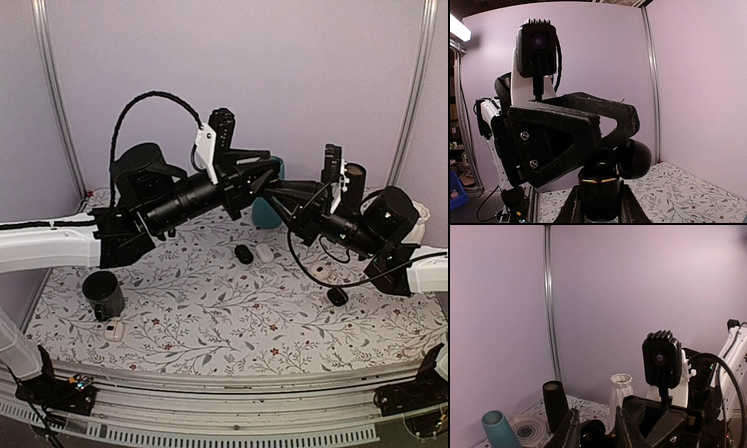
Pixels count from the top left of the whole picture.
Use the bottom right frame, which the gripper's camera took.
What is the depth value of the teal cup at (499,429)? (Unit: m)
~0.300 metres
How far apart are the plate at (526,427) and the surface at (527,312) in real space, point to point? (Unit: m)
~0.512 metres
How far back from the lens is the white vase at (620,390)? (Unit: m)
~0.471 metres
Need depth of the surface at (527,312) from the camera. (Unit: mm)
~683 millimetres
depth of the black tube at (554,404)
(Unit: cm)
~49.2 centimetres
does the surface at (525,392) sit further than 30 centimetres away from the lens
yes
